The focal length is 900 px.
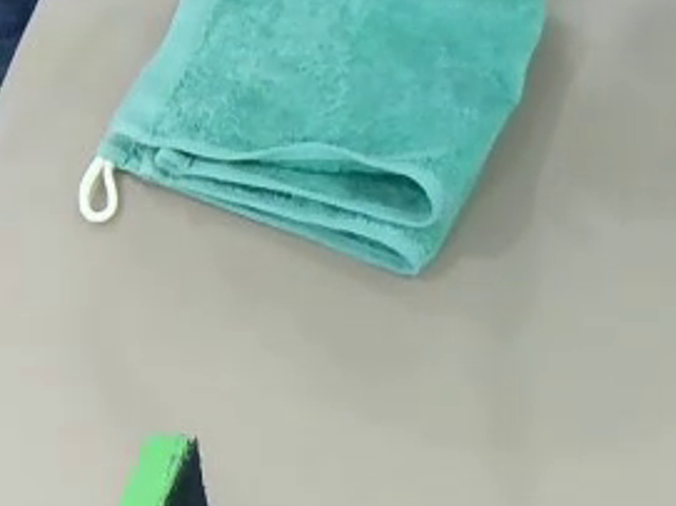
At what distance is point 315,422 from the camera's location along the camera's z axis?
0.385m

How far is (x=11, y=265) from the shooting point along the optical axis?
0.428 meters

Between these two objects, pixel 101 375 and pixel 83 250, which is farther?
pixel 83 250

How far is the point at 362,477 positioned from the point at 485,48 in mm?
219

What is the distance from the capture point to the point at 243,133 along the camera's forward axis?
43.2cm

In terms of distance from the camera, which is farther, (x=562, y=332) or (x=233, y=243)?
(x=233, y=243)

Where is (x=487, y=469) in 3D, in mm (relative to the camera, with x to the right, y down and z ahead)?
(62, 92, 371)

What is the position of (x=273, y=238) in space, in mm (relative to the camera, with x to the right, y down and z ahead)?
(-31, -7, 424)

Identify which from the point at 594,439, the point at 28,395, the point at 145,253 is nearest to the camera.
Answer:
the point at 594,439

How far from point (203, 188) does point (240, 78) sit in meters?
0.060

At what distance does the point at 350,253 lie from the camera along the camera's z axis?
1.361 feet

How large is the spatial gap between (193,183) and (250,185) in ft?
0.100

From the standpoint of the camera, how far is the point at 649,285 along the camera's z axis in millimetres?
401

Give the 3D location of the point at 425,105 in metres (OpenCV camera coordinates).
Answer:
(0.042, -0.071, 0.431)

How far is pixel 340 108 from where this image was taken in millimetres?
434

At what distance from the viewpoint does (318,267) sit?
0.416 metres

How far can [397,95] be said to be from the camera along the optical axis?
43.4 cm

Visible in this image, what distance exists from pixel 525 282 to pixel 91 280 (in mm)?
203

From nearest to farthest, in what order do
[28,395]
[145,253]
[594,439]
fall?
[594,439]
[28,395]
[145,253]

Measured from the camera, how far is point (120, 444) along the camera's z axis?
386mm

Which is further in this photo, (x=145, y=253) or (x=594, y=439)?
(x=145, y=253)

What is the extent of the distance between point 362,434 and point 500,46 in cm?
20.5

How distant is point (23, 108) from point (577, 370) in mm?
316
